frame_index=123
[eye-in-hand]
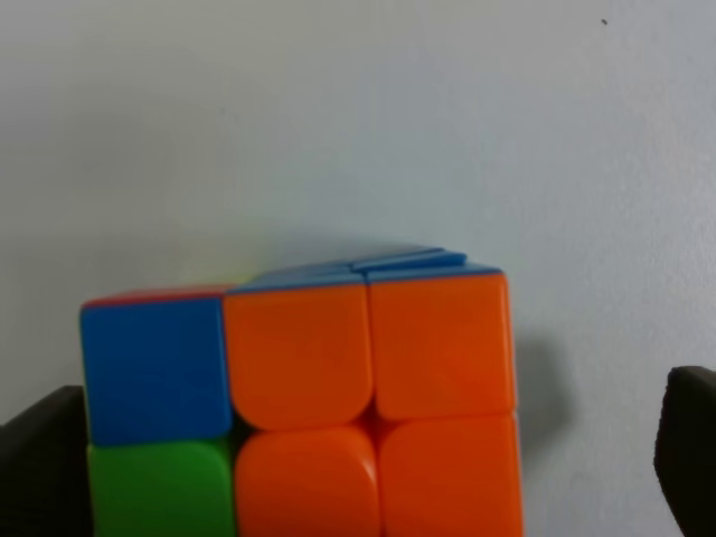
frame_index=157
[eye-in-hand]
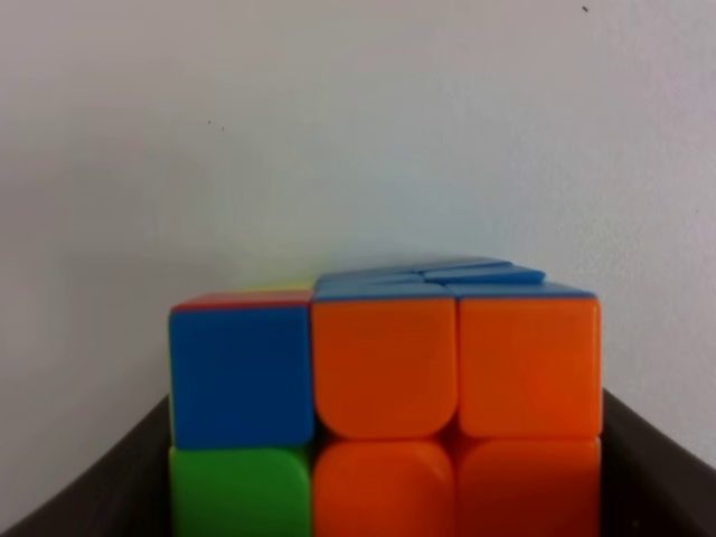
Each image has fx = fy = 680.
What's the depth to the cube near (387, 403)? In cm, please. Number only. 8.5
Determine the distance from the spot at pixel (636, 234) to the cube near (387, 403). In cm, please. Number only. 8.2
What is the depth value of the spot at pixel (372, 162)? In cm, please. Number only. 14.0
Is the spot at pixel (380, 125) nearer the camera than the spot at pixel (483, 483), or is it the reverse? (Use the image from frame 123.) spot at pixel (483, 483)
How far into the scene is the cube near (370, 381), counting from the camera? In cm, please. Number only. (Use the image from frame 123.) 8.9
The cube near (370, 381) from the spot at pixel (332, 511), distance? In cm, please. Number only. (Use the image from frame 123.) 1.7
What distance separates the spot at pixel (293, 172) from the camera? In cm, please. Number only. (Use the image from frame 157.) 14.0
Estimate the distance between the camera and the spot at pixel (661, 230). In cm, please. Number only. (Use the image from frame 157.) 14.2
